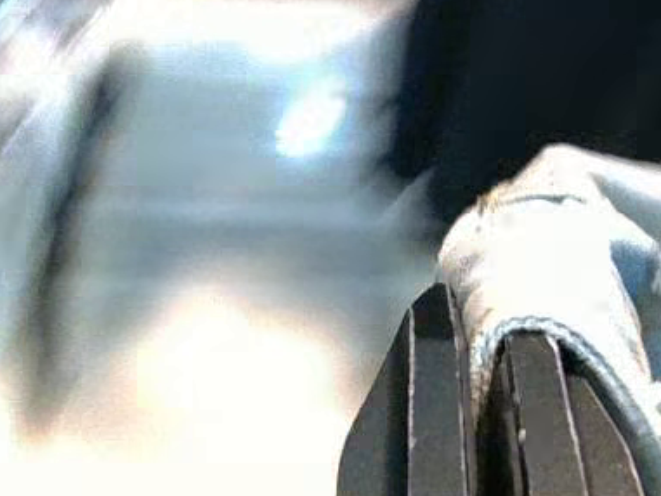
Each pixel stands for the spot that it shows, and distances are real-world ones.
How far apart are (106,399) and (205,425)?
128mm

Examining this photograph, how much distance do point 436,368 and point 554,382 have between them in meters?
0.013

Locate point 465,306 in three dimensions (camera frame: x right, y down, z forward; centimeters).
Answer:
(1.7, 0.7, 8.8)

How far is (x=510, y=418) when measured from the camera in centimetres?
7.3

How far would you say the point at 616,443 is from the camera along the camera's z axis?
0.227 feet

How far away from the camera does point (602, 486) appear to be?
0.066 meters

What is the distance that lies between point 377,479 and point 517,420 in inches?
0.61

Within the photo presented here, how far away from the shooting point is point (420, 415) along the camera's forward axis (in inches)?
2.84

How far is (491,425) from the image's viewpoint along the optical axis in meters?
0.077

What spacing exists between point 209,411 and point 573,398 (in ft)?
2.908

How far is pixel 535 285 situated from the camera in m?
0.087

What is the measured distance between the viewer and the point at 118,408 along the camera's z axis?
3.023ft

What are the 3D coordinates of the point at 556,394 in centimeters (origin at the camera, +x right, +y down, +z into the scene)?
(2.4, 1.5, 7.2)

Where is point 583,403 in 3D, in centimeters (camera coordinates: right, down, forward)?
(2.7, 1.7, 7.3)

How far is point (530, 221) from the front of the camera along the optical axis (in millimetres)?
107

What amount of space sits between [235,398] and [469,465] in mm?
889

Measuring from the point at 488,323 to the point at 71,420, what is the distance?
3.011 ft

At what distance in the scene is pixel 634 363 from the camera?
7.9cm
